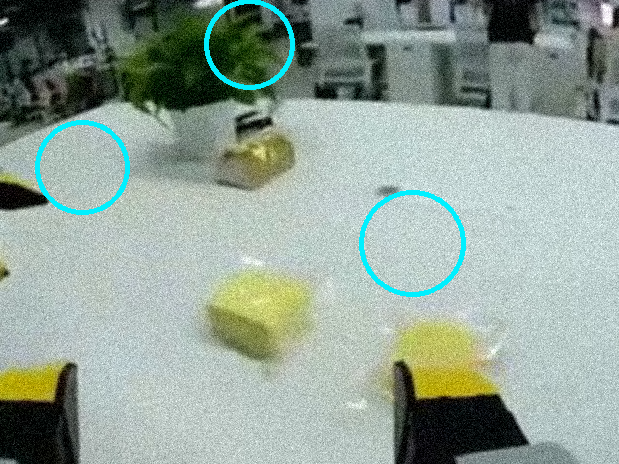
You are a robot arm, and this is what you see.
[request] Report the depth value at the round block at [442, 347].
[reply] About 330 mm.
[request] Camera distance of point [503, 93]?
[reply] It's about 2637 mm away.
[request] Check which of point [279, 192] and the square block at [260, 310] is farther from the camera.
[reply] That would be point [279, 192].
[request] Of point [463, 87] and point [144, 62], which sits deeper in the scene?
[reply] point [463, 87]
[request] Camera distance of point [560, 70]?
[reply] Estimated at 2492 mm.
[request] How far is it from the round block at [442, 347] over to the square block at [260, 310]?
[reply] Looks like 176 mm.
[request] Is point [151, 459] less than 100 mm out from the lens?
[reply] nope
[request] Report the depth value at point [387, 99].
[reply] That's 3357 mm.
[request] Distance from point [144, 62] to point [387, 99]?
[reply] The distance is about 2884 mm.
